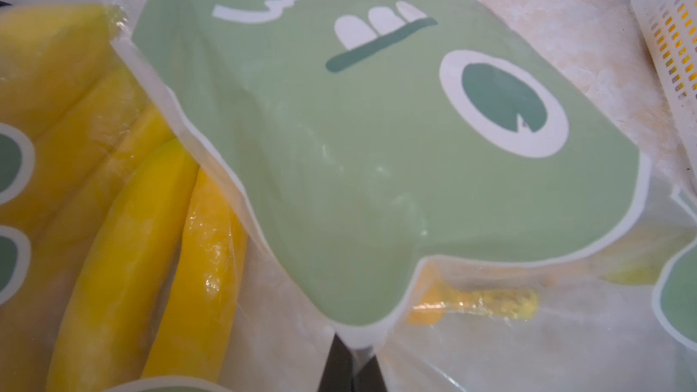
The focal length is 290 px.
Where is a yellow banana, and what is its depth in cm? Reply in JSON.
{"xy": [188, 351], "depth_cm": 13.6}
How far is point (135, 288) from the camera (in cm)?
14.0
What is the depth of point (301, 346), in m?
0.174
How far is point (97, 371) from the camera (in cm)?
12.4
